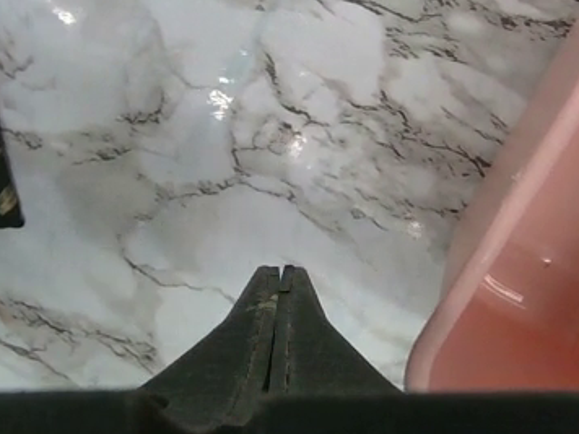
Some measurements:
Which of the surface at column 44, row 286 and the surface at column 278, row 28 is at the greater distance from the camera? surface at column 44, row 286
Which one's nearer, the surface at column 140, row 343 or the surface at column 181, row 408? surface at column 181, row 408
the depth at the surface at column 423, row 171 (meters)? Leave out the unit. 0.212
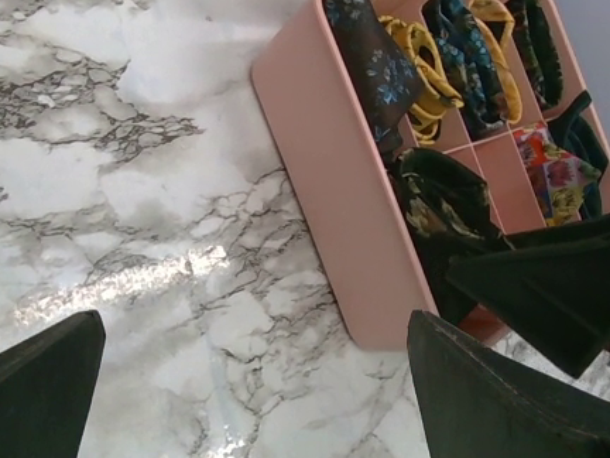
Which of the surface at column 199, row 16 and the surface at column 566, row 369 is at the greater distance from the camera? surface at column 199, row 16
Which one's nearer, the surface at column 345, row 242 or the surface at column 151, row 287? surface at column 151, row 287
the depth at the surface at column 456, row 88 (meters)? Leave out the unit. 0.388
